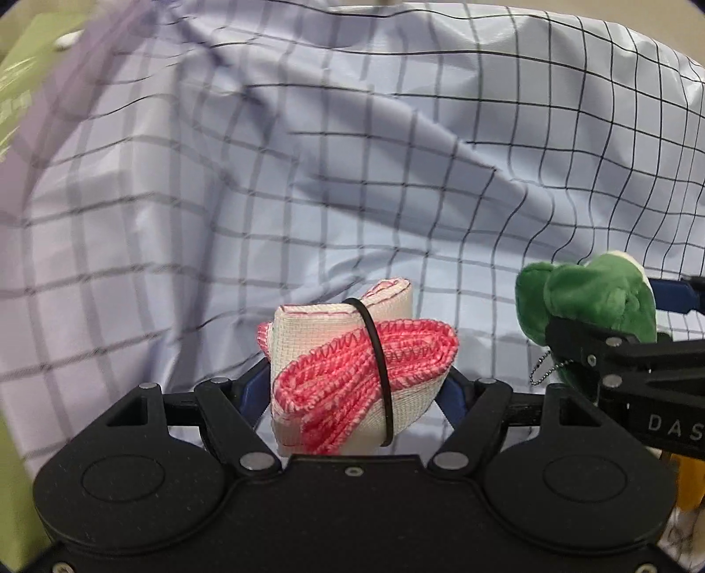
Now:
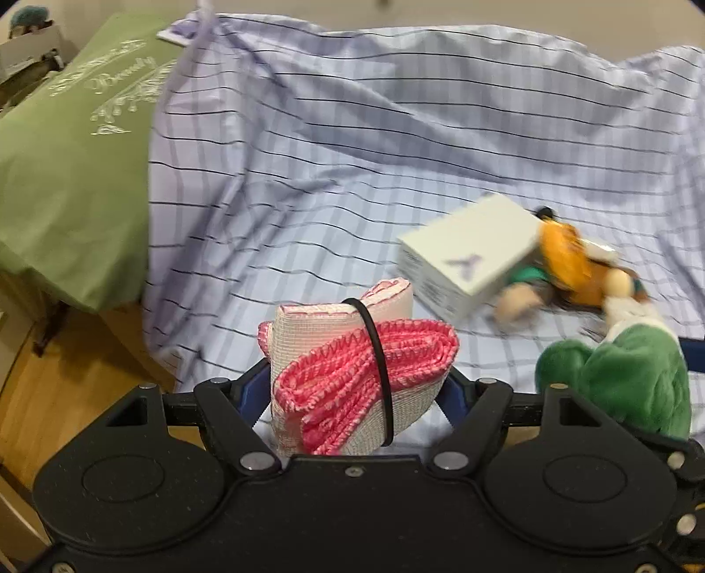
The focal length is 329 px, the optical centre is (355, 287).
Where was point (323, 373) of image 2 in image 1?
moved
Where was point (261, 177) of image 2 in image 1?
[230, 294]
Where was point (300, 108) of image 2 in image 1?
[297, 146]
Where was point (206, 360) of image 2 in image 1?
out of view
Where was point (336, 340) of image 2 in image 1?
moved
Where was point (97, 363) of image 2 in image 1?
hidden
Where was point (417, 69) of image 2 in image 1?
[508, 85]
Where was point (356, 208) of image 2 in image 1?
hidden
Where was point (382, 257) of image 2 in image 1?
hidden
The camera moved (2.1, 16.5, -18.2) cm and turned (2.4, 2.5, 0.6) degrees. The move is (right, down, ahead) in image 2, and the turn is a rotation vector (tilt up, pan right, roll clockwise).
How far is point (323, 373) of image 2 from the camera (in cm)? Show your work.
In image 1: it moved, so can't triangulate
Depth ~ 9.5 cm
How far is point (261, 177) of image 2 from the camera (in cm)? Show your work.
In image 1: (230, 294)
Lens distortion: too large to triangulate
Depth ~ 41.5 cm
